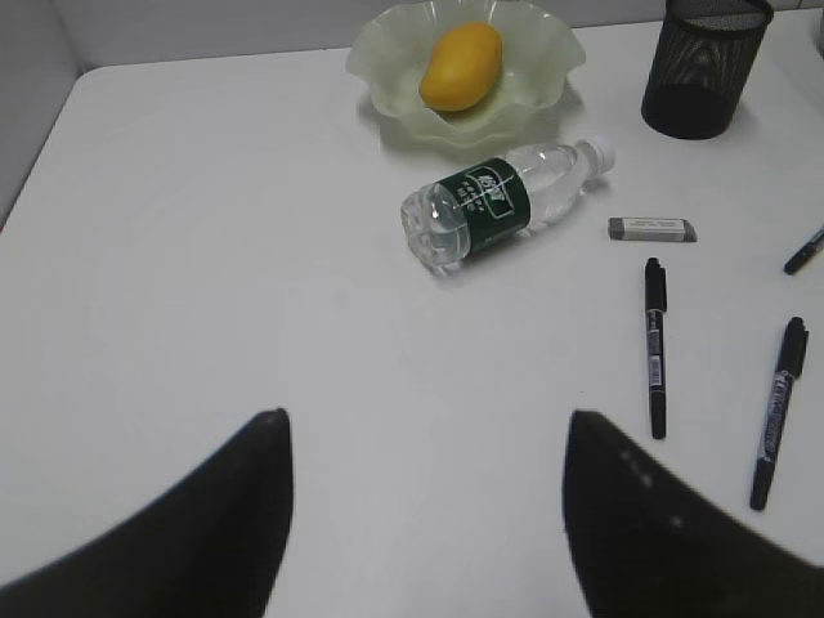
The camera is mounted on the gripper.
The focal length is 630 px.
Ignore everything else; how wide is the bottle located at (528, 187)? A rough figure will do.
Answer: 0.05 m
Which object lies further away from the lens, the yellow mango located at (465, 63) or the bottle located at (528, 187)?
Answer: the yellow mango
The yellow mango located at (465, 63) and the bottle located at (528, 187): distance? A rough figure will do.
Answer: 0.17 m
